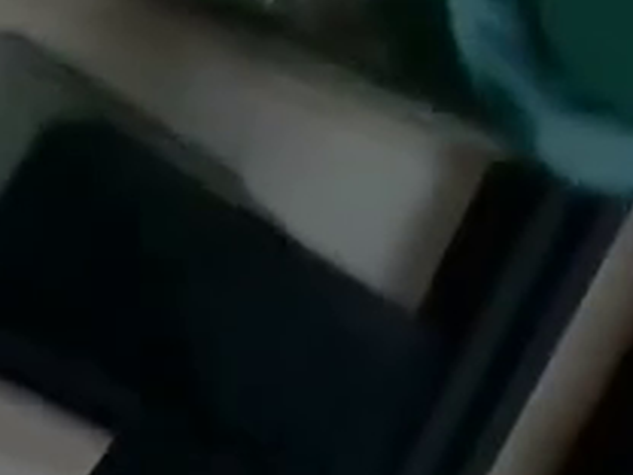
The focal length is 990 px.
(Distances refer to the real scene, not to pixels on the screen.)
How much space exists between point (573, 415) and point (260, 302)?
5.44 inches

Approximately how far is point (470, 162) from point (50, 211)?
12.3cm

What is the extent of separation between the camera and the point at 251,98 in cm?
18.9

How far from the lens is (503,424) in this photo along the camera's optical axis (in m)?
0.212

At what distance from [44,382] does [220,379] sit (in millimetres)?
22

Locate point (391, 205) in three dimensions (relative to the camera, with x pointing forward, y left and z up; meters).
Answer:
(0.208, -0.014, 0.006)

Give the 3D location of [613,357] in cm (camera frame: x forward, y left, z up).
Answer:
(23.6, -6.3, -2.7)

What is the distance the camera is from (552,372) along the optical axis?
23.0cm

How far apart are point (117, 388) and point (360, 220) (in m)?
0.104

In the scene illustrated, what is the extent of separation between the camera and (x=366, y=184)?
0.204m

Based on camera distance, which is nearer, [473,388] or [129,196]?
[129,196]

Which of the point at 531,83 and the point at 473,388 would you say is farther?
the point at 473,388

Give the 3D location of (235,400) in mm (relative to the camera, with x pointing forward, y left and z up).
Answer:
(118, 10, -19)

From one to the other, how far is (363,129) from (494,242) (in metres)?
0.034

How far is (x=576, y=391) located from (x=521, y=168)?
5.8cm

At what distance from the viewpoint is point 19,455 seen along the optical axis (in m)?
0.194

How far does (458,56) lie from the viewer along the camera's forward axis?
0.088m

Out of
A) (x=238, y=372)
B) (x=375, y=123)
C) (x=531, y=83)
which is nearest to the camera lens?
(x=531, y=83)

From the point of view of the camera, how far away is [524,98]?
8.9 centimetres

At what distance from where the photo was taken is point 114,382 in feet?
0.357

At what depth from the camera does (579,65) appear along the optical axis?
9.0 cm

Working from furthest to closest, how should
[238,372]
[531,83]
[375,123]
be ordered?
[375,123] → [238,372] → [531,83]

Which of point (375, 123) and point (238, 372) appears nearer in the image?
point (238, 372)
